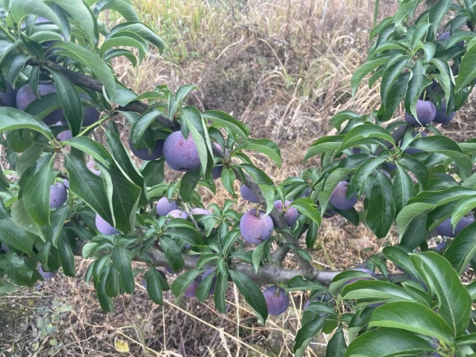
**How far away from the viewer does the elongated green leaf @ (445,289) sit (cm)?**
Maybe 63.0 centimetres.

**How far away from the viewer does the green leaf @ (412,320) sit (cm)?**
Maybe 60.9 centimetres.

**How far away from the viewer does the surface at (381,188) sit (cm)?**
Maybe 89.7 centimetres.

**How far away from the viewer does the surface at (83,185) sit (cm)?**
Maybe 71.5 centimetres.

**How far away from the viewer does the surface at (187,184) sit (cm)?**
Maybe 88.3 centimetres.

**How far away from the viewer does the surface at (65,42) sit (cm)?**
Maybe 71.8 centimetres.

